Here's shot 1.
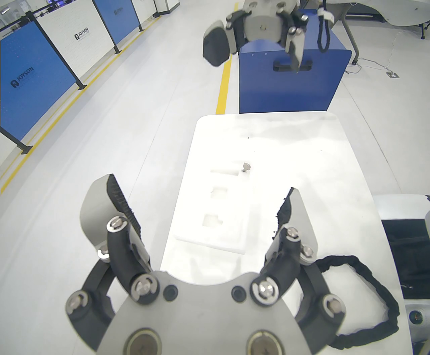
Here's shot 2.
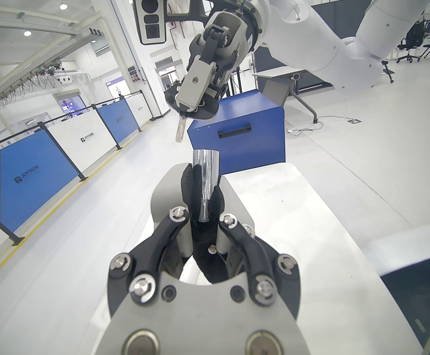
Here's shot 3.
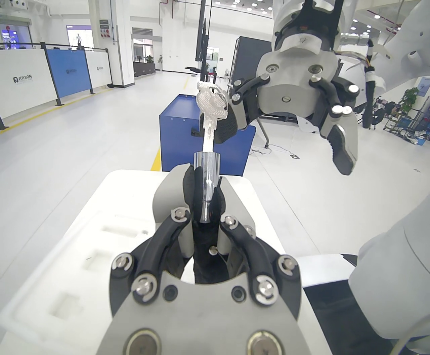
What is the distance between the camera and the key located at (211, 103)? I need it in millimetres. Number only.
128

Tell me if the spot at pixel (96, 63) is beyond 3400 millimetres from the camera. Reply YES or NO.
YES.

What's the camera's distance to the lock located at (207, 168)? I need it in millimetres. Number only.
116

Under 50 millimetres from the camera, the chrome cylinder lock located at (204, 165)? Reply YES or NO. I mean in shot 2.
NO.

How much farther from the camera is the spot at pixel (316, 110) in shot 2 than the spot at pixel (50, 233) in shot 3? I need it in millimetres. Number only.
1625

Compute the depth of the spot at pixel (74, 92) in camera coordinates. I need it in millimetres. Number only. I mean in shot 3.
3728

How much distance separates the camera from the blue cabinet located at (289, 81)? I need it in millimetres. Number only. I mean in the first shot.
646

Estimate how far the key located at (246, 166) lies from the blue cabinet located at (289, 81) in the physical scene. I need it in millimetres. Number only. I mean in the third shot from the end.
437

